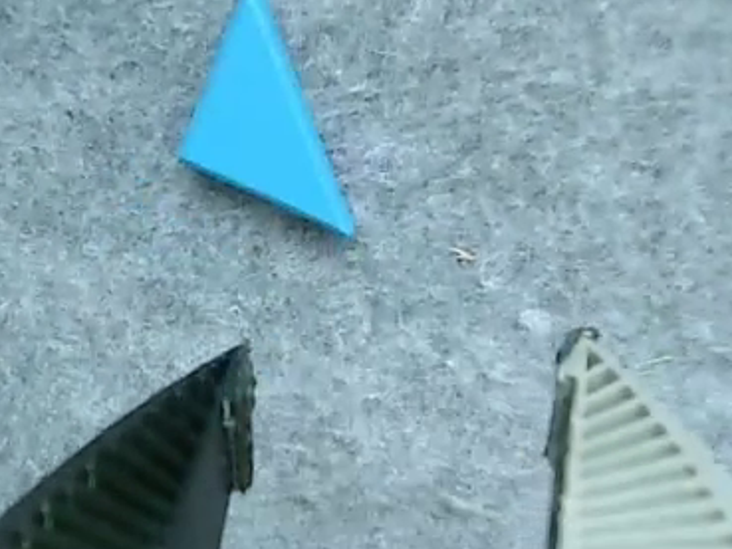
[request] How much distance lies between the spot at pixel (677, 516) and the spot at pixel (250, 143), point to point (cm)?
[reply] 9.4 centimeters
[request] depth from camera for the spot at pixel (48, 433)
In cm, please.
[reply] 18.4 centimeters
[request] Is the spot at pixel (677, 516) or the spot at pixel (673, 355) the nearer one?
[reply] the spot at pixel (677, 516)
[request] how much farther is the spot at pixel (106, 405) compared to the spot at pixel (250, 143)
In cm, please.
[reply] 2.5 centimeters
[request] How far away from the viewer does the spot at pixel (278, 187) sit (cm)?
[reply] 15.8 centimeters
